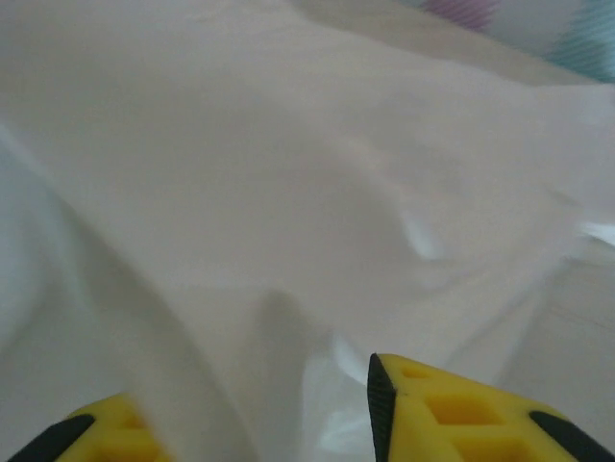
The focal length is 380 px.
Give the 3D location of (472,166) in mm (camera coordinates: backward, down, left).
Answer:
(-351, -61, -158)

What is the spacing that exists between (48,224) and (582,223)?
439 mm

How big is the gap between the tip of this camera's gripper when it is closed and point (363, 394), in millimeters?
163

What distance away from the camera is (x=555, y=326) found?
273 millimetres

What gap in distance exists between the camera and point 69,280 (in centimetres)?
26.2

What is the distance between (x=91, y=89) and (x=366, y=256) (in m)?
0.316

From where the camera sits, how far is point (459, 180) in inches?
13.45

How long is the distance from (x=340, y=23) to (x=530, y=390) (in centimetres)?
43.6

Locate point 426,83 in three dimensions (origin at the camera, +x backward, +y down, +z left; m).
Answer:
(-0.414, -0.164, -0.136)

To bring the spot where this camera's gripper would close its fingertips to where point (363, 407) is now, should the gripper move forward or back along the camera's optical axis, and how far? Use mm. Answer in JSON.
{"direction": "forward", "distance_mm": 141}

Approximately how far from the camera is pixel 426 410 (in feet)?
0.214

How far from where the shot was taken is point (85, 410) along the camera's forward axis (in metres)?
0.067

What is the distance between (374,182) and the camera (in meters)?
0.334

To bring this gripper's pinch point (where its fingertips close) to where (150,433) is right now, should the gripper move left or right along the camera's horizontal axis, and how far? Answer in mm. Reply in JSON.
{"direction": "left", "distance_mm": 26}

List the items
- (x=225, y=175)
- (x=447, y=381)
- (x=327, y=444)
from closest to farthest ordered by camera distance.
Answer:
(x=447, y=381) → (x=327, y=444) → (x=225, y=175)

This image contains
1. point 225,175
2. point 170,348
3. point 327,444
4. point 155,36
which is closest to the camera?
point 327,444

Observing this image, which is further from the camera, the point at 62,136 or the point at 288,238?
the point at 62,136

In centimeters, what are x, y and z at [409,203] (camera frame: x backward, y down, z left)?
(-32.4, -2.5, -9.2)

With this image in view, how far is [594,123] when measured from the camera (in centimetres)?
39.6

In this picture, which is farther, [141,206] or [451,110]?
[451,110]

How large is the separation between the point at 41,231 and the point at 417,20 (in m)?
0.481

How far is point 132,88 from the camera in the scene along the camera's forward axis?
37.8 centimetres

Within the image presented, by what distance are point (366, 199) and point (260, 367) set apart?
0.162 meters

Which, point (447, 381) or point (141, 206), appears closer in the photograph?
point (447, 381)

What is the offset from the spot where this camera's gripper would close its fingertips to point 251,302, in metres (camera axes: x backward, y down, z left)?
(-0.170, 0.014, 0.037)

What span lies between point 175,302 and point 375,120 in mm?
254

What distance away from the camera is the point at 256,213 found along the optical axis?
1.008 feet
